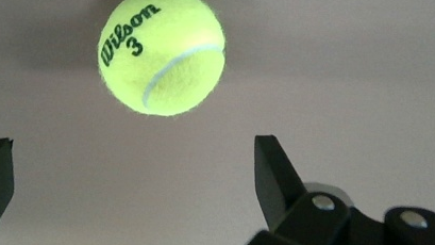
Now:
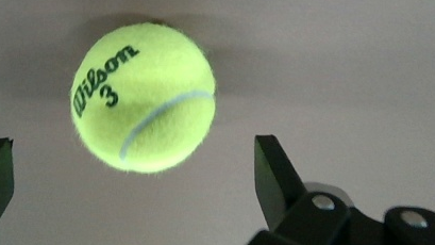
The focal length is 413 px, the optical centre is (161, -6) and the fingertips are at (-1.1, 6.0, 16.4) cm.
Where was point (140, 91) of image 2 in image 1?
[161, 42]
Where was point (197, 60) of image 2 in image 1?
[210, 18]
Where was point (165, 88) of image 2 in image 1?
[183, 41]
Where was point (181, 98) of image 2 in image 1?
[196, 49]
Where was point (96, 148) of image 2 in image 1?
[121, 93]
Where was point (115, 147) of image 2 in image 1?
[139, 91]
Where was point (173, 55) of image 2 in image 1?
[190, 13]
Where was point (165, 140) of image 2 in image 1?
[182, 84]
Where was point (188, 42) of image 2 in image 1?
[202, 3]
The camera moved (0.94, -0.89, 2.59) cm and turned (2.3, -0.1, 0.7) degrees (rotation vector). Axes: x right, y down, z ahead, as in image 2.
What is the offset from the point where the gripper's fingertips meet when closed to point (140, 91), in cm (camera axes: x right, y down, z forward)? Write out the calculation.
In image 1: (161, 42)
Lens distortion: small
Without the rotation = (161, 42) rotated by (-2.3, 0.1, -0.7) degrees = (162, 59)
Parallax in y = 59 - 91 = -32 px
Pixels from centre = 59 - (-6) = 65 px
Depth = (focal length × move down - pixels from centre × move ahead) / parallax = (413 × (-0.89) - 65 × 2.59) / (-32) = (-367.57 - 168.35) / (-32) = -535.92 / (-32) = 16.7 cm
Right of the camera = (x - centre x) × depth / focal length = (140 - 161) × 16.7 / 413 = -0.8 cm
Down from the camera = (y - centre y) × depth / focal length = (91 - (-6)) × 16.7 / 413 = 3.9 cm
Offset = (right, down, depth) - fingertips = (-0.8, 3.9, 16.7) - (-1.1, 6.0, 16.4) = (0.3, -2.1, 0.3) cm
Is that point where the fingertips would close? no
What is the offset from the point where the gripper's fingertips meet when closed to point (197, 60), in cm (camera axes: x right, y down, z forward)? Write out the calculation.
In image 1: (210, 18)
Lens distortion: small
Without the rotation = (210, 18) rotated by (-2.3, 0.1, -0.7) degrees = (211, 34)
Parallax in y = 34 - 60 = -26 px
Pixels from centre = 34 - (-6) = 40 px
Depth = (focal length × move down - pixels from centre × move ahead) / parallax = (413 × (-0.89) - 40 × 2.59) / (-26) = (-367.57 - 103.6) / (-26) = -471.17 / (-26) = 18.1 cm
Right of the camera = (x - centre x) × depth / focal length = (197 - 161) × 18.1 / 413 = 1.6 cm
Down from the camera = (y - centre y) × depth / focal length = (60 - (-6)) × 18.1 / 413 = 2.9 cm
Offset = (right, down, depth) - fingertips = (1.6, 2.9, 18.1) - (-1.1, 6.0, 16.4) = (2.7, -3.1, 1.7) cm
Is that point where the fingertips would close? no
